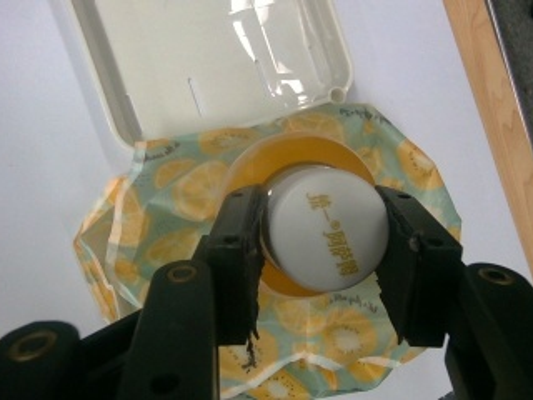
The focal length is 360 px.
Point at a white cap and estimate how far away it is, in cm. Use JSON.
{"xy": [327, 225], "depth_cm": 9.1}
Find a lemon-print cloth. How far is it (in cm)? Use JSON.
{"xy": [328, 347], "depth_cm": 26.7}
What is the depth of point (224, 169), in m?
0.249
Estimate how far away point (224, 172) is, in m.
0.249
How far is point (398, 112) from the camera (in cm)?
36.9
